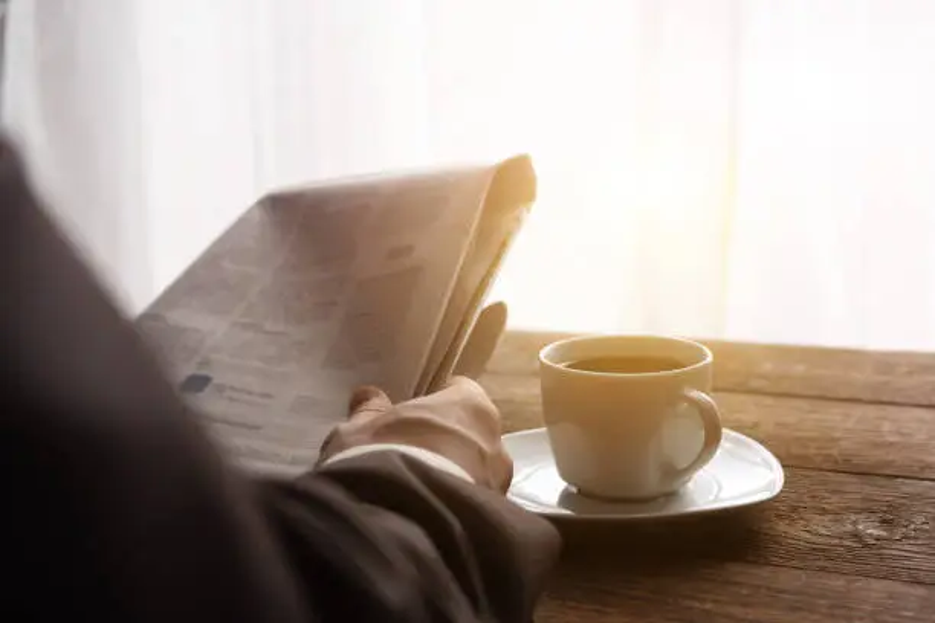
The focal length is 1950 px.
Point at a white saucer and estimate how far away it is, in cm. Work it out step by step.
Position in the image: (695, 497)
Edge pixels: (512, 484), (784, 478)
Span in the image = sqrt((784 - 512)^2 + (484 - 478)^2) = 272 px
Physical span ≈ 15.1 cm
Depth = focal length * physical span / span in the image = 1950 * 15.1 / 272 = 108.3 cm
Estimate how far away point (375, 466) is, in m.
0.90
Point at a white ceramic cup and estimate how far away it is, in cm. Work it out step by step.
Position in the image: (630, 416)
Edge pixels: (543, 400), (720, 432)
Span in the image = sqrt((720 - 543)^2 + (432 - 400)^2) = 180 px
Physical span ≈ 9.6 cm
Depth = focal length * physical span / span in the image = 1950 * 9.6 / 180 = 104.0 cm
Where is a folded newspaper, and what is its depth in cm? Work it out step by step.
Position in the image: (333, 303)
Edge pixels: (184, 394), (535, 180)
Span in the image = sqrt((535 - 184)^2 + (394 - 180)^2) = 411 px
Physical span ≈ 24.1 cm
Depth = focal length * physical span / span in the image = 1950 * 24.1 / 411 = 114.3 cm
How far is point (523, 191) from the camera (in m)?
1.17
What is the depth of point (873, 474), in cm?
110.0
